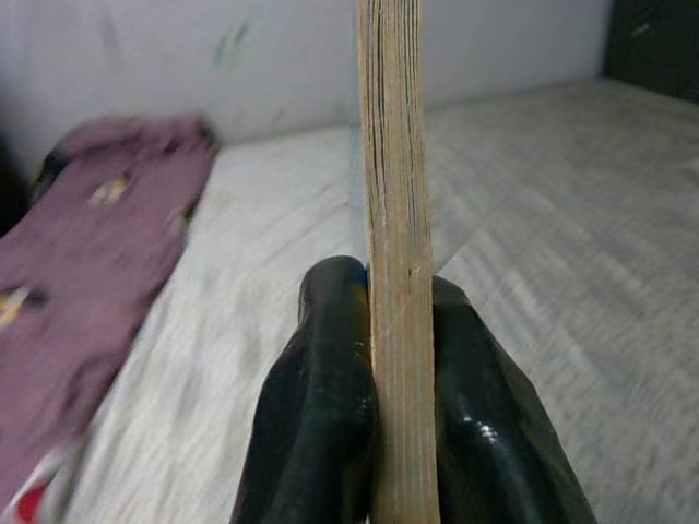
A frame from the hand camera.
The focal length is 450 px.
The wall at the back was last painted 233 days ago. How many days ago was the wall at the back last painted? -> The wall was last painted 233 days ago.
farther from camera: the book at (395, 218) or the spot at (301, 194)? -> the spot at (301, 194)
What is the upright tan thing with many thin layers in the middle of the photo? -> It is a book, seen from the edge of its pages.
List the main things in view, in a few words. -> A book, gripper fingers, purple cloth, a pale surface, a wall
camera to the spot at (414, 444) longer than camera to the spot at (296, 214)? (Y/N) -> N
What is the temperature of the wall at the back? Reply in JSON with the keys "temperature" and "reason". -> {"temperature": null, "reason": "The temperature can't be told from a photo."}
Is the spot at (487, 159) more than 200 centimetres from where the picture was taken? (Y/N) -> N
